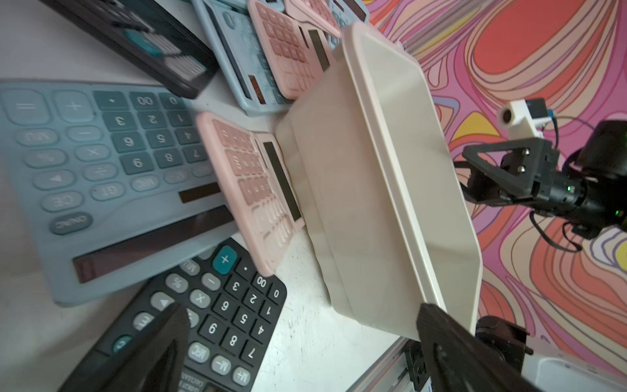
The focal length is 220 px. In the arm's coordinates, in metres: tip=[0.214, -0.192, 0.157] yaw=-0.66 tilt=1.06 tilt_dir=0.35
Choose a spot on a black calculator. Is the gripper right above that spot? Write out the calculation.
Black calculator: pixel (233, 301)
Where the gripper would land: (210, 300)
Error right in the image ≈ 0.021 m
Error up in the image ≈ -0.001 m
Image right, in the arm's axes = (cos(yaw), sin(yaw)) = (cos(-0.66), sin(-0.66)) = (0.790, -0.613)
Image up, in the arm's axes = (-sin(yaw), cos(yaw)) = (0.613, 0.790)
Move = error right * image right + error up * image up = 0.021 * (0.790, -0.613) + (-0.001) * (0.613, 0.790) = (0.016, -0.014) m
Target = tip + move = (0.214, -0.192) + (0.016, -0.014) = (0.230, -0.206) m
Length of the move = sqrt(0.016^2 + (-0.014)^2) = 0.021 m
Lined up (within 0.02 m)? 0.021 >= 0.02, so no
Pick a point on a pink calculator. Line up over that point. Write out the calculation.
Pink calculator: pixel (245, 153)
Where the gripper would land: (210, 300)
Error right in the image ≈ -0.005 m (as if seen from straight overhead; perspective puts the point's pixel right of the landing spot)
Error up in the image ≈ 0.109 m
Image right, in the arm's axes = (cos(yaw), sin(yaw)) = (cos(-0.66), sin(-0.66)) = (0.790, -0.613)
Image up, in the arm's axes = (-sin(yaw), cos(yaw)) = (0.613, 0.790)
Move = error right * image right + error up * image up = -0.005 * (0.790, -0.613) + 0.109 * (0.613, 0.790) = (0.063, 0.089) m
Target = tip + move = (0.214, -0.192) + (0.063, 0.089) = (0.277, -0.103) m
Length of the move = sqrt(0.063^2 + 0.089^2) = 0.109 m
Lined up already (within 0.02 m)? 0.109 >= 0.02, so no
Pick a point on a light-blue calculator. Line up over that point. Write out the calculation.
Light-blue calculator: pixel (225, 21)
Where the gripper would land: (210, 300)
Error right in the image ≈ -0.032 m (as if seen from straight overhead; perspective puts the point's pixel right of the landing spot)
Error up in the image ≈ 0.269 m
Image right, in the arm's axes = (cos(yaw), sin(yaw)) = (cos(-0.66), sin(-0.66)) = (0.790, -0.613)
Image up, in the arm's axes = (-sin(yaw), cos(yaw)) = (0.613, 0.790)
Move = error right * image right + error up * image up = -0.032 * (0.790, -0.613) + 0.269 * (0.613, 0.790) = (0.140, 0.232) m
Target = tip + move = (0.214, -0.192) + (0.140, 0.232) = (0.354, 0.040) m
Length of the move = sqrt(0.140^2 + 0.232^2) = 0.271 m
Lined up already (within 0.02 m)? 0.271 >= 0.02, so no
